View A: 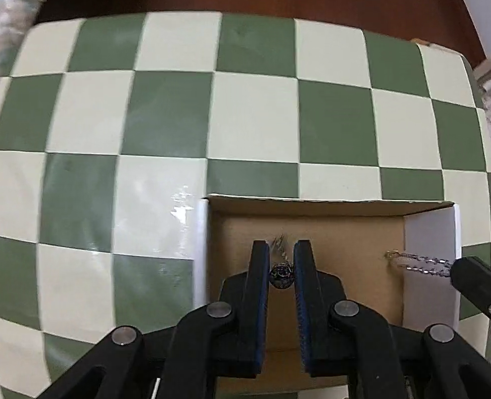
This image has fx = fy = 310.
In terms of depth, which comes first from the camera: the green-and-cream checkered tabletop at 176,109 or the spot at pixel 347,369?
I'd say the spot at pixel 347,369.

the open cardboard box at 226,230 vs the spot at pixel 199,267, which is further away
I'd go with the open cardboard box at 226,230.

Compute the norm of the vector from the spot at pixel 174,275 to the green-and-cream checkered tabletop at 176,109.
Estimated: 136 mm.

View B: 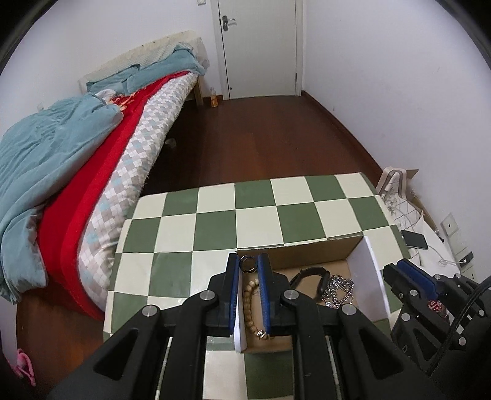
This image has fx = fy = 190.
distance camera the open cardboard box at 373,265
Close to 192 mm.

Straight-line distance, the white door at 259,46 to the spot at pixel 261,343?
Looks like 2231 mm.

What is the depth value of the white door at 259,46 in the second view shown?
Approximately 1421 mm.

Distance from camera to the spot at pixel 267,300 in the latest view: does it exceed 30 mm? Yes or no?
Yes.

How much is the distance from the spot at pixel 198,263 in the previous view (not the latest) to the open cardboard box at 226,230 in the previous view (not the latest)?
roughly 73 mm

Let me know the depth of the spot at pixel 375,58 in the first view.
I'd say 273 mm.

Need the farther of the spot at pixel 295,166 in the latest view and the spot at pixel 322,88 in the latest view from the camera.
The spot at pixel 322,88 in the latest view, by depth.

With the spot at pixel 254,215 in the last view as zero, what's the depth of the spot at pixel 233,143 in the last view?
953 mm more distance.

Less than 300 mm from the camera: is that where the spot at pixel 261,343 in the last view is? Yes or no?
Yes.

